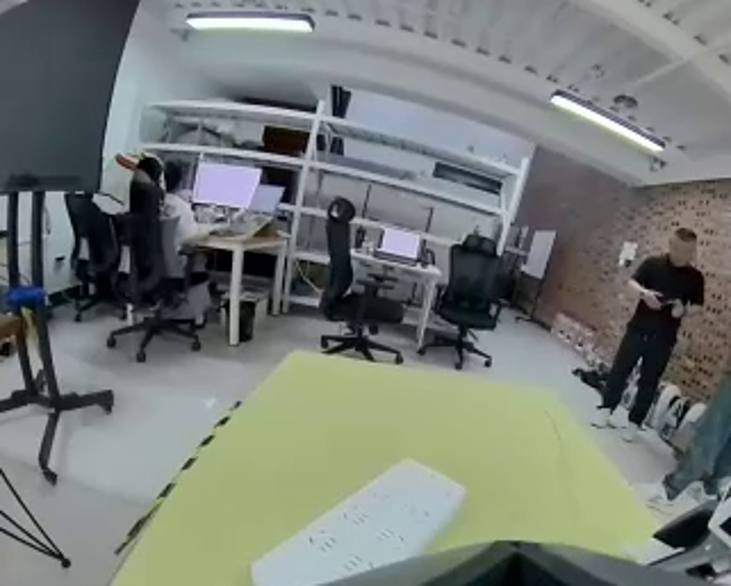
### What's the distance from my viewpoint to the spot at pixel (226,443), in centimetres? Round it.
42 centimetres.

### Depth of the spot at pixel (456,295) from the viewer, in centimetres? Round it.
312 centimetres.

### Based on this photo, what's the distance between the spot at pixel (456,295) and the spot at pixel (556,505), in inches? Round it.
113 inches.

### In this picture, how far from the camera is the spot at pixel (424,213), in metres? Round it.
4.78 metres.

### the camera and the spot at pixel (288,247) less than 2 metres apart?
No.

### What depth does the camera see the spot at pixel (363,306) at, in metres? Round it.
2.37 metres.

